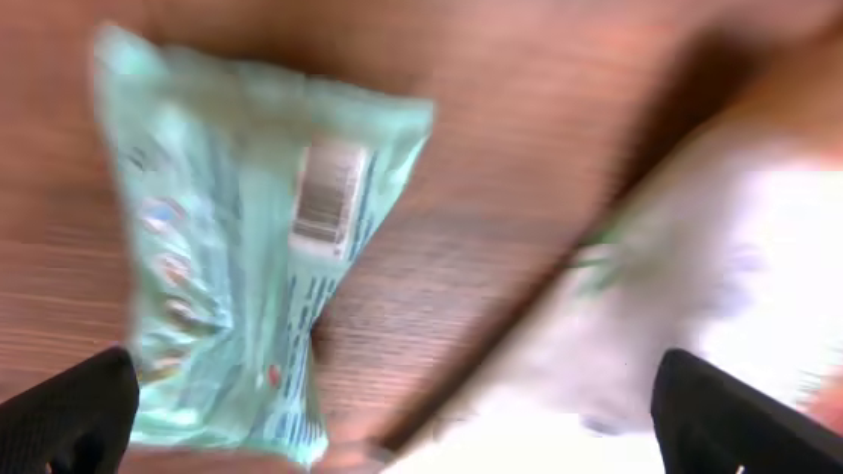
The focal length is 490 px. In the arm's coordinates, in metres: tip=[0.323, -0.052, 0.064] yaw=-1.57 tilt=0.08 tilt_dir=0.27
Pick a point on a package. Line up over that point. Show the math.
Package: at (265, 155)
Where the gripper would land: (388, 218)
Offset right in the picture ≈ -0.033 m
Offset up in the picture ≈ 0.030 m
Picture right, in the arm's axes = (cos(yaw), sin(yaw)) = (cos(-1.57), sin(-1.57)) = (0.001, -1.000)
Picture up, in the arm's axes = (-sin(yaw), cos(yaw)) = (1.000, 0.001)
Move = offset right · picture right + offset up · picture up = -0.033 · (0.001, -1.000) + 0.030 · (1.000, 0.001) = (0.030, 0.033) m
Goal = tip + move = (0.323, -0.052) + (0.030, 0.033) = (0.353, -0.019) m
Length of the move = √(0.030² + 0.033²) = 0.045 m
Lined up already (within 0.02 m)? 0.045 ≥ 0.02, so no
